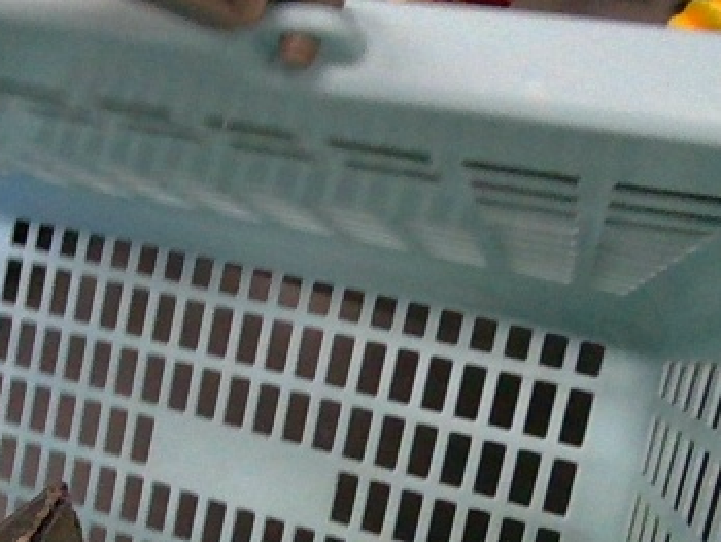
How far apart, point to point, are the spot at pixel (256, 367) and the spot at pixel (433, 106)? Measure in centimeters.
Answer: Approximately 23.7 centimeters.
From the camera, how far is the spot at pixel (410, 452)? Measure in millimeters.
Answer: Approximately 343 millimeters.
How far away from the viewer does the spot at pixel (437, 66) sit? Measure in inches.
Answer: Approximately 5.4 inches.
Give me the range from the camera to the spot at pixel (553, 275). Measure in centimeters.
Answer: Approximately 29.0 centimeters.
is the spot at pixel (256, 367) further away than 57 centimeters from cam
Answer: No.
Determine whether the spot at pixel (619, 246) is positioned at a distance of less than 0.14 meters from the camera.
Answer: No.
